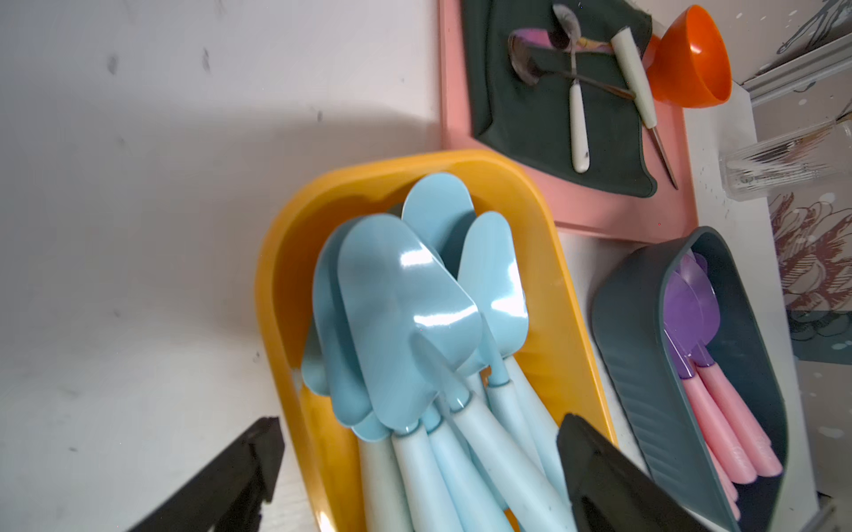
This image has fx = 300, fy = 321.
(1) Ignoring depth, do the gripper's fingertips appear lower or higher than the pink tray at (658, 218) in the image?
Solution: lower
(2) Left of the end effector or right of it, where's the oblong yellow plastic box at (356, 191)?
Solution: left
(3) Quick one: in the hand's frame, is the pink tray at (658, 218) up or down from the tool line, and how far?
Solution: down 3.5 cm
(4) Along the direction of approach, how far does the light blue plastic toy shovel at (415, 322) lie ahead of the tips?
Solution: about 4.7 cm
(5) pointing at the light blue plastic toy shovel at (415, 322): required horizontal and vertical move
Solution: left 0.2 cm, then up 0.3 cm
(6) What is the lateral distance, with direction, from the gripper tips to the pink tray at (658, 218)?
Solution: right 29.0 cm
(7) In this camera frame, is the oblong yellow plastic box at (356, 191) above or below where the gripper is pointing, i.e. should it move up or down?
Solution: up
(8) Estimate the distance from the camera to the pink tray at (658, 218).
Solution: about 36.4 cm
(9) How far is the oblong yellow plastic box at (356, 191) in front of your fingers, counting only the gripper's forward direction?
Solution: about 7.4 cm
